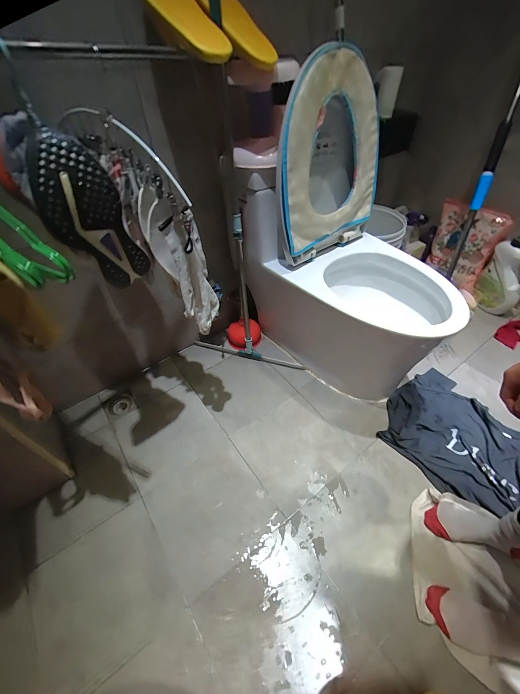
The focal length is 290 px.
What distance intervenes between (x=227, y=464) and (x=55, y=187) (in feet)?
2.567

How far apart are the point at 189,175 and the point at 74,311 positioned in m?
0.507

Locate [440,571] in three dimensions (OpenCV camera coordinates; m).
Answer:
(0.430, 0.533, 0.696)

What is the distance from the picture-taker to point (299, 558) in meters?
0.732

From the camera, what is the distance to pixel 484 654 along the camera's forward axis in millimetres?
593

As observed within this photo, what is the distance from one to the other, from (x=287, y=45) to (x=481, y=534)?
138.0 centimetres

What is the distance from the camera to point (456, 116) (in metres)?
1.247

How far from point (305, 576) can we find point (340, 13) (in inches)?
56.57

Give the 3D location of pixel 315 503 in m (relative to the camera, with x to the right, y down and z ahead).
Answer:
(0.154, 0.437, 0.817)

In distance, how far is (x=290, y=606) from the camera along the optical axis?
26.48 inches

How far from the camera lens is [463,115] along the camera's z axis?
124.3cm

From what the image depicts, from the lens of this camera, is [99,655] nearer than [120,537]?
Yes

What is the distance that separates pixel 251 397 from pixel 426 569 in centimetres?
65.6

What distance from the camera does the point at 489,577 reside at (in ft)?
2.235

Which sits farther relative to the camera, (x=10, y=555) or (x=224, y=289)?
(x=224, y=289)

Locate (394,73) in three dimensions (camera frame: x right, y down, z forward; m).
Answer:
(0.464, -0.942, 1.008)

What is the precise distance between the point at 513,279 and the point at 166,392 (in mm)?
1450

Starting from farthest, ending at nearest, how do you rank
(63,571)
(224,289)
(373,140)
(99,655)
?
(224,289) > (373,140) > (63,571) > (99,655)

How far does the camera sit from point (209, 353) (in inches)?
47.57

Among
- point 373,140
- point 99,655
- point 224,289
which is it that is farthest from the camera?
point 224,289

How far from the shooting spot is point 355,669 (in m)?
0.601

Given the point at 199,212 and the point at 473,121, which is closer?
the point at 199,212

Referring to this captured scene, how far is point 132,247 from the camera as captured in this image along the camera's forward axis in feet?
1.762
